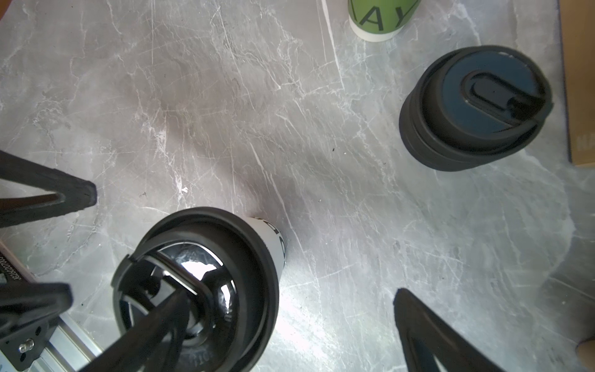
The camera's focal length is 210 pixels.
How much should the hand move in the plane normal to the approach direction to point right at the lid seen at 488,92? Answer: 14.4 cm to the right; 7.3 cm up.
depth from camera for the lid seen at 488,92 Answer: 15.0 cm.
